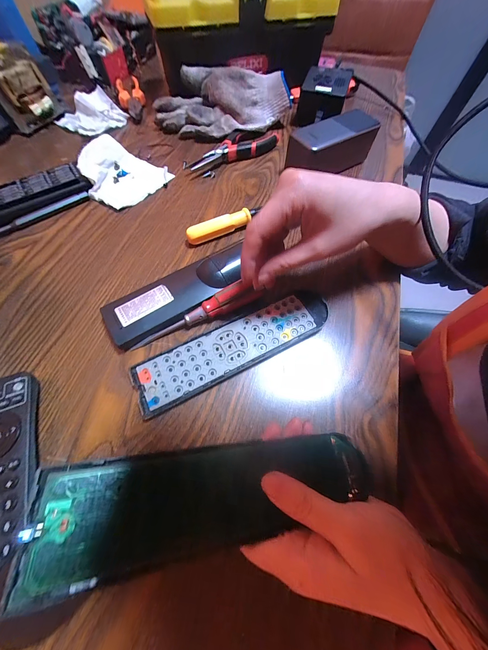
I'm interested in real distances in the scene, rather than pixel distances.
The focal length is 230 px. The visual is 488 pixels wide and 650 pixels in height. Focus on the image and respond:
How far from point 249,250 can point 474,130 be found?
1.843ft

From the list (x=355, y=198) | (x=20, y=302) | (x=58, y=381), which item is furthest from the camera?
(x=20, y=302)

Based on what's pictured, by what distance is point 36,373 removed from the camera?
207mm

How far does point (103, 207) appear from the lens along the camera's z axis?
1.010 ft

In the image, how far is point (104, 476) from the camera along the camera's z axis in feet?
0.383

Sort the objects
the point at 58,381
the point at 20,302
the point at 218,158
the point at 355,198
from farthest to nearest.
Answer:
the point at 218,158
the point at 20,302
the point at 58,381
the point at 355,198

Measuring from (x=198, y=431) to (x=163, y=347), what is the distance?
0.085 metres

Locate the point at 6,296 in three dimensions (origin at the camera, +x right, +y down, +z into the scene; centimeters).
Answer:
(-25.0, -3.0, 24.3)

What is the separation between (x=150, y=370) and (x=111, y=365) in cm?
4.0

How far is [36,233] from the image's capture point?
287 mm

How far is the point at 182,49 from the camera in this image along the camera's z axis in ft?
1.123

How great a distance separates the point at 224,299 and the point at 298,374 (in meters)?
0.101

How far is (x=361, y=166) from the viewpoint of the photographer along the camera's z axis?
365 mm

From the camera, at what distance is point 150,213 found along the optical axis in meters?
0.310

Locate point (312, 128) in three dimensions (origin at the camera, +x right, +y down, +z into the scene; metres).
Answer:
(0.093, -0.266, 0.313)

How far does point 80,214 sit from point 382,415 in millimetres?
418

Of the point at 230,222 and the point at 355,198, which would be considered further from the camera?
the point at 230,222

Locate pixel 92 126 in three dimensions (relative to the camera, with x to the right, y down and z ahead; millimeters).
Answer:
(-250, -328, 381)

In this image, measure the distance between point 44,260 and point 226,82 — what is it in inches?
14.89

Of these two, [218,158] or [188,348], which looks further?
[218,158]

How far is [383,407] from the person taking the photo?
20.4cm

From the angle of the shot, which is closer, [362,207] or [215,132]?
[362,207]

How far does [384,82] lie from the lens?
0.475m
